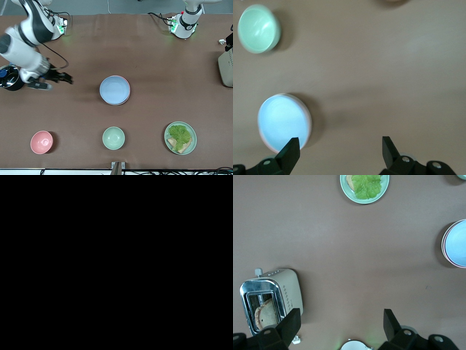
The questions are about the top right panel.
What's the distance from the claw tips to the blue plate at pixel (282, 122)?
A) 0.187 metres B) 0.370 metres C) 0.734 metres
B
